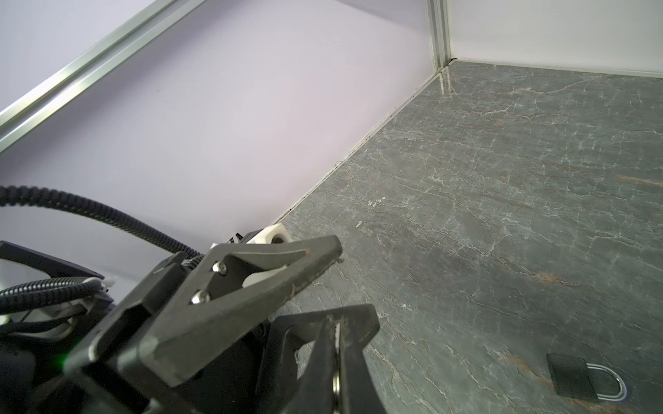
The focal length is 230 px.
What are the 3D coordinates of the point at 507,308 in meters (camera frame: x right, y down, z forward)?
(0.208, 0.124, 0.280)

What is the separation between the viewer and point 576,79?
0.419 metres

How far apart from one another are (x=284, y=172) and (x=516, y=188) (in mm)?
456

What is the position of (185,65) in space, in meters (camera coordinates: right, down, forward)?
(-0.250, -0.210, 0.388)

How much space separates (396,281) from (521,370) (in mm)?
159

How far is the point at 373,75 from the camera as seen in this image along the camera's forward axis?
1.914 ft

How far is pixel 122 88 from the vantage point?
362mm

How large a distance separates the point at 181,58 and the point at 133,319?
0.424 m

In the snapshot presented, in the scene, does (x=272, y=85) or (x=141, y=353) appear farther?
(x=272, y=85)

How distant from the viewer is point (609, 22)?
1.259ft

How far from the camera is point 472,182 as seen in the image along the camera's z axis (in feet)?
1.292

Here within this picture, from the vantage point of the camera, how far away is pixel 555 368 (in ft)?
0.752

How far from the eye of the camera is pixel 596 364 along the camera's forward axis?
224 millimetres

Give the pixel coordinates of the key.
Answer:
(337, 338)

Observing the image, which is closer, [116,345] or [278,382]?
[116,345]

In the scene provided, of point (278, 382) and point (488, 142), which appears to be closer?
point (278, 382)

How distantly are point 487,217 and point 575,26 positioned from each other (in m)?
0.386

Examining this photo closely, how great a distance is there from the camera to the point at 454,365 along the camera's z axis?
27.2cm
